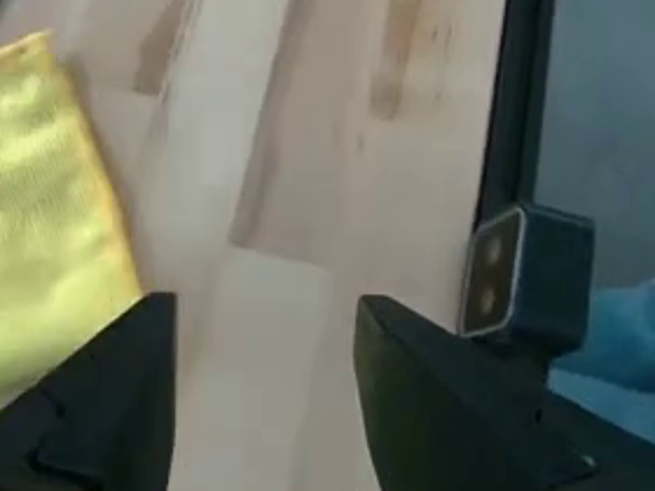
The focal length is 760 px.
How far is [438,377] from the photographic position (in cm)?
8.2

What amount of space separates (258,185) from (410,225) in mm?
64

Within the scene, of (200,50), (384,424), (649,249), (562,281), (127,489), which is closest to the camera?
(127,489)

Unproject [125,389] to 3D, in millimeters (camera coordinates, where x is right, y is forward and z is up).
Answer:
(-20, 73, -14)

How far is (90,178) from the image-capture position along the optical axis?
30.0 cm

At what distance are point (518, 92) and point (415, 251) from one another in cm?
8.6

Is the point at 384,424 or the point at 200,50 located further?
the point at 200,50

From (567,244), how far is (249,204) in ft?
0.39

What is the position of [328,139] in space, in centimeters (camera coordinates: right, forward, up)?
(0.0, 32.1, 4.5)

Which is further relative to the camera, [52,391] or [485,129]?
[485,129]

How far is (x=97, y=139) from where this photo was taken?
12.09 inches

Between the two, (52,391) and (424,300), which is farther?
(424,300)

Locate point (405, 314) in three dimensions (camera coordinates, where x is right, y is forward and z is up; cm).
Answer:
(1.0, 10.1, -0.9)

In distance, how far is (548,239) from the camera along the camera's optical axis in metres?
0.26

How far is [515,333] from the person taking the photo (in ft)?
0.84

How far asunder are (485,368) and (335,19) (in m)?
0.28

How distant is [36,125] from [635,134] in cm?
107.5

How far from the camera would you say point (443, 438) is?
8.1 centimetres

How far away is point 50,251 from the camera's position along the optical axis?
29.3 cm

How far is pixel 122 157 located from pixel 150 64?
4.5cm

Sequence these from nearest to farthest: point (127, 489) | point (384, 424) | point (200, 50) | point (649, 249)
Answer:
point (127, 489)
point (384, 424)
point (200, 50)
point (649, 249)

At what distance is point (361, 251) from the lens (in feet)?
1.02

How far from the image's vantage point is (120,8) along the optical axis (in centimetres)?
32.3
